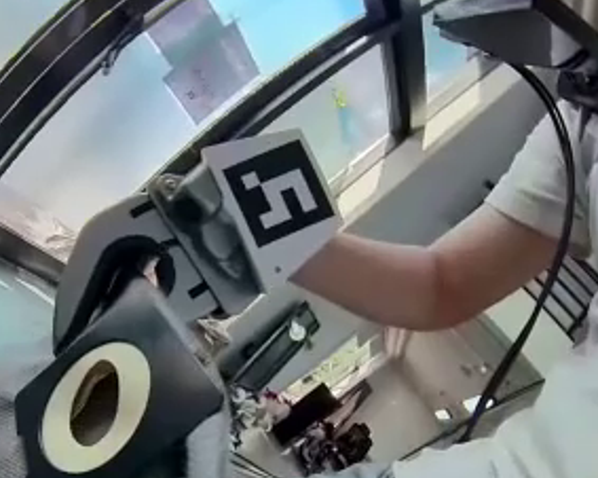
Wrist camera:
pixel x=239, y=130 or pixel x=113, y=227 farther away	pixel x=239, y=130
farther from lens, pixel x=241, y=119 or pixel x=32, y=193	pixel x=241, y=119
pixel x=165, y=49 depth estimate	102 centimeters
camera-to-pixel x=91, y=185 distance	111 centimeters
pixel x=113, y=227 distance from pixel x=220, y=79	124 centimeters
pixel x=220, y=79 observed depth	123 centimeters
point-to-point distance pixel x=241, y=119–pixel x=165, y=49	44 centimeters
